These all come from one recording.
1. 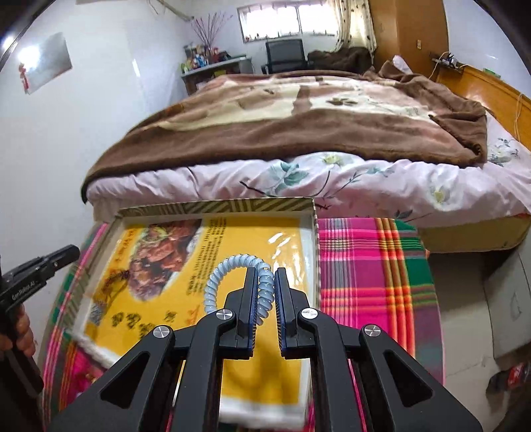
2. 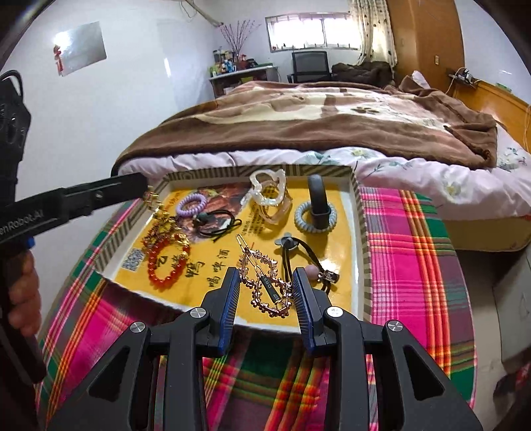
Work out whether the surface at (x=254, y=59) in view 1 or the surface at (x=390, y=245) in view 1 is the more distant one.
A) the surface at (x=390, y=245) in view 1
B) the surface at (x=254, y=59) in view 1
B
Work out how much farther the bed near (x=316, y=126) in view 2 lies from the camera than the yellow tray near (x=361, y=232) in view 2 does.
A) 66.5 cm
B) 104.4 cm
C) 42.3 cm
C
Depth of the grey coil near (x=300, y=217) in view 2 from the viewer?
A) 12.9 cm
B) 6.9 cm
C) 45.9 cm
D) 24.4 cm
D
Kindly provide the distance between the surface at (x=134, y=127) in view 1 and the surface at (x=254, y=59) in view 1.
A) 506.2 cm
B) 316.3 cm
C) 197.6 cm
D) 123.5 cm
C
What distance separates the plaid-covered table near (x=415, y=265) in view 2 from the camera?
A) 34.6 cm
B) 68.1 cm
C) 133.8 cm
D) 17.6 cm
D
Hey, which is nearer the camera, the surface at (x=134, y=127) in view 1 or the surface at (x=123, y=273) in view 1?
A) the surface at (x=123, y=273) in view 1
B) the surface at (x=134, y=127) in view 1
A
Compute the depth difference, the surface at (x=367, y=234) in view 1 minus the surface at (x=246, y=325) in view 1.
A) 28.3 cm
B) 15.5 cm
B
